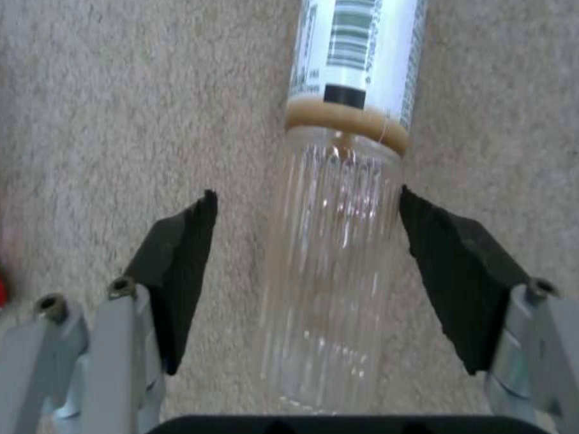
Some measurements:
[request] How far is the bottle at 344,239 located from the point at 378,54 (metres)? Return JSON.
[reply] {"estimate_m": 0.053}
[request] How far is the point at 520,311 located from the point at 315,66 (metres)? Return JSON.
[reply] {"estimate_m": 0.086}
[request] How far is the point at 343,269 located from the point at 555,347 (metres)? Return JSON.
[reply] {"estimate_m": 0.066}
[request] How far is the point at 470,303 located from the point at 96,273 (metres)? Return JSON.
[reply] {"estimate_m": 0.187}
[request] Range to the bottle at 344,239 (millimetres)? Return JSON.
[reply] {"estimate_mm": 121}
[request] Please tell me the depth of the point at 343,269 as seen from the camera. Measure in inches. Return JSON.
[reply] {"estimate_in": 4.8}
